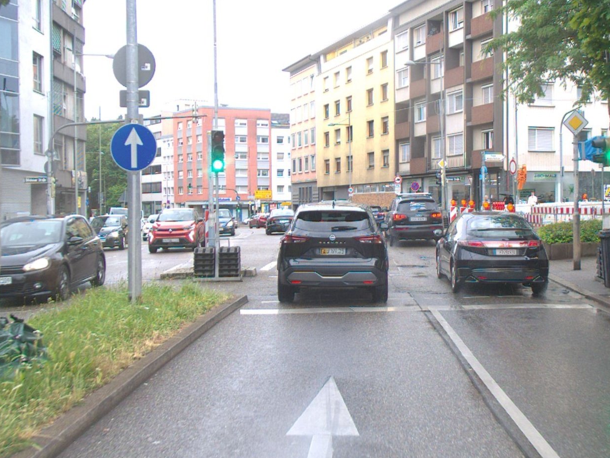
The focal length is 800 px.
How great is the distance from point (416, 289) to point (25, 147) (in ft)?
96.0

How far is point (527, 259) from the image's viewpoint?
13925 mm

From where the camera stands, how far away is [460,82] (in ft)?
186

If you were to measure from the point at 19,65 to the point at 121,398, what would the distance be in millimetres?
32409

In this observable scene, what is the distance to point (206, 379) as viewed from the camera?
23.9ft

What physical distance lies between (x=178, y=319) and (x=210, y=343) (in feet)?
3.02

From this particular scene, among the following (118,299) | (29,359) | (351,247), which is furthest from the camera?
(351,247)

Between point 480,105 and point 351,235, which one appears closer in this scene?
point 351,235

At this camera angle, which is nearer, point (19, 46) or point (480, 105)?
point (19, 46)

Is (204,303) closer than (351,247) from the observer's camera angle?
Yes

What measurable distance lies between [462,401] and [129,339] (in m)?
3.37

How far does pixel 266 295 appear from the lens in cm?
1432

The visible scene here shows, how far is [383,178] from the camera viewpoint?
70.3 metres

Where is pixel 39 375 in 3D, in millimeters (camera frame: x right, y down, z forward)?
(-1932, 1020, 5993)

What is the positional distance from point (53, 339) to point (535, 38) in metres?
19.4

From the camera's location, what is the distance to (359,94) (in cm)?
7520

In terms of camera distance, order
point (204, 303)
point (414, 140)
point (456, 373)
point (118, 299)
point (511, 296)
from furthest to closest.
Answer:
1. point (414, 140)
2. point (511, 296)
3. point (204, 303)
4. point (118, 299)
5. point (456, 373)

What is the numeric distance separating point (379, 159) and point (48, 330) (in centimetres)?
6469

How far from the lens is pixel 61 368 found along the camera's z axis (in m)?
6.58

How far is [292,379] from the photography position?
23.9 feet

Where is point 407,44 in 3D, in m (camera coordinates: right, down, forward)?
(8.45, -14.40, 65.12)

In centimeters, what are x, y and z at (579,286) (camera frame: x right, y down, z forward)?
(520, 104, 1495)

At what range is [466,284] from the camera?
14154mm
